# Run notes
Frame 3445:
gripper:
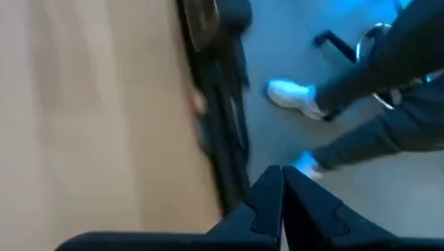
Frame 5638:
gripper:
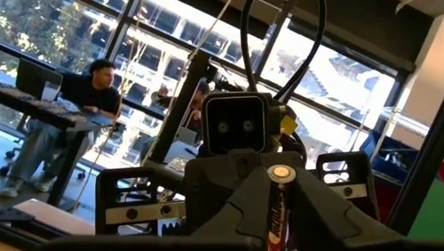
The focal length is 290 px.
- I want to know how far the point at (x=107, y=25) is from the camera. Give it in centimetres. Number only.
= 316.1
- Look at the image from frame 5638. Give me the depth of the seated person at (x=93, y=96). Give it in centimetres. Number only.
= 234.2
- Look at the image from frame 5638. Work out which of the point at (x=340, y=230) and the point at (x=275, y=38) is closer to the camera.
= point at (x=340, y=230)
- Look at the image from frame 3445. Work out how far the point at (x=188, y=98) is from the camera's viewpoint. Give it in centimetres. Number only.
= 20.9
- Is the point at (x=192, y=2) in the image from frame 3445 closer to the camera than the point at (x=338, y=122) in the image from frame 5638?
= yep
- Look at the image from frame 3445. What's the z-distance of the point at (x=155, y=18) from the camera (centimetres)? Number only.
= 21.7
